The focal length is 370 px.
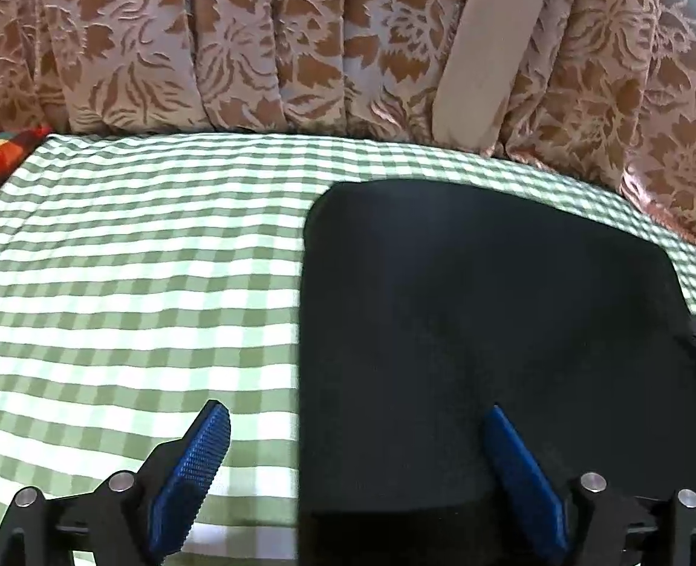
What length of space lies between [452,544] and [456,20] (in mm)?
467

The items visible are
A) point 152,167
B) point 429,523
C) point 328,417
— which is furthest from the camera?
point 152,167

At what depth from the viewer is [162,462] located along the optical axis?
0.076 metres

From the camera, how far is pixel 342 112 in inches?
17.13

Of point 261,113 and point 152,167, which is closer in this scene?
point 152,167

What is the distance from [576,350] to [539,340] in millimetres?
24

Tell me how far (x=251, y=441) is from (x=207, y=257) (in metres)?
0.144

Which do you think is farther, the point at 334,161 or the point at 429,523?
the point at 334,161

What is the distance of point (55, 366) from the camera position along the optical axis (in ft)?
0.591

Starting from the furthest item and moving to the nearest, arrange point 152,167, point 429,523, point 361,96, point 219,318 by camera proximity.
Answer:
point 361,96
point 152,167
point 219,318
point 429,523

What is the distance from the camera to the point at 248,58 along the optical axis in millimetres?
363

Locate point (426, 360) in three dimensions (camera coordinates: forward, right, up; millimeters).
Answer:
(155, 34, -33)

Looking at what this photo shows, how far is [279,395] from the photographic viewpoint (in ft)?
0.594

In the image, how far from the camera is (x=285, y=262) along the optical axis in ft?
0.839

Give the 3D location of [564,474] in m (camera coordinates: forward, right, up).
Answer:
(0.068, 0.051, -0.044)

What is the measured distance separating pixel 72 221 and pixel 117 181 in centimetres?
7.3

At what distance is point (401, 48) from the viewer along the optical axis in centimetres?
37.1

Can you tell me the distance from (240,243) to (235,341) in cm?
9.0

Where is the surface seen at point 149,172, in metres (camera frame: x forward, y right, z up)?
(0.352, -0.215, 0.123)

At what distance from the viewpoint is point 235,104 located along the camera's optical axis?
418 mm

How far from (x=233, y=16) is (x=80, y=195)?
256mm

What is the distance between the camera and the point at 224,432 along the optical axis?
10.8 cm

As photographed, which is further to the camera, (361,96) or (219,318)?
(361,96)
